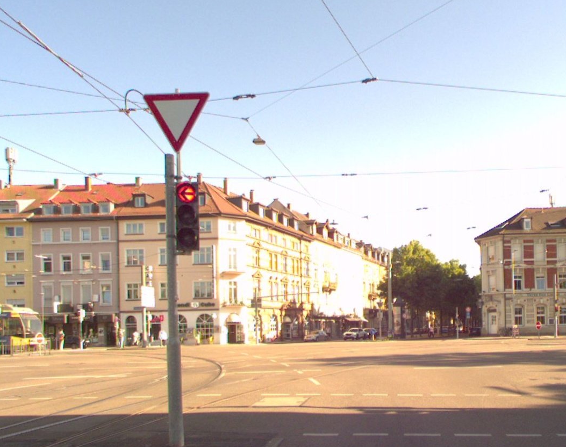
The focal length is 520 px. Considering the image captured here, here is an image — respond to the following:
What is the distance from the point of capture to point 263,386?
39.6 feet

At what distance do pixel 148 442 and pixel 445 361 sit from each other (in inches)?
548

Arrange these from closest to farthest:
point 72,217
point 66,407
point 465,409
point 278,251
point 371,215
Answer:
point 465,409 < point 66,407 < point 371,215 < point 72,217 < point 278,251

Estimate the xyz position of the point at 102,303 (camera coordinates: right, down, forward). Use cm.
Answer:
(-1965, 922, 6246)

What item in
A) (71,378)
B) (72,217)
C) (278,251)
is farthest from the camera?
(278,251)

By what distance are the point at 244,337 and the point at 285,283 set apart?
12793 mm

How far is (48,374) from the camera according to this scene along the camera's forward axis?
18.1 m

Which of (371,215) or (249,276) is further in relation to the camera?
(249,276)

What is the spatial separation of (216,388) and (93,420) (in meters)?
3.99

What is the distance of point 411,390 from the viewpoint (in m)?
10.6

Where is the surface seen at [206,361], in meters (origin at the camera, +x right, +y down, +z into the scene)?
(-3.11, 5.73, 22.03)

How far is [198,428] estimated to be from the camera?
24.0ft

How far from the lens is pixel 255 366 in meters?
18.4

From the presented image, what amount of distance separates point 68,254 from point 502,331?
161 ft

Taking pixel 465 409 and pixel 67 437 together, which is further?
pixel 465 409

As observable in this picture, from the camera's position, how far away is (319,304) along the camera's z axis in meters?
78.3

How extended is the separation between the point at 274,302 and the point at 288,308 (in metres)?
2.81

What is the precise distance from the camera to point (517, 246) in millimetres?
54419

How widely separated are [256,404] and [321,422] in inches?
79.6

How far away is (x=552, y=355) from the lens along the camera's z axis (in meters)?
18.9

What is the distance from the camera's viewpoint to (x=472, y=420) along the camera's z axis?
282 inches

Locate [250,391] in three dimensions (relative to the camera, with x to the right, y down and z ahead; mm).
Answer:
(-675, 3566, 11134)
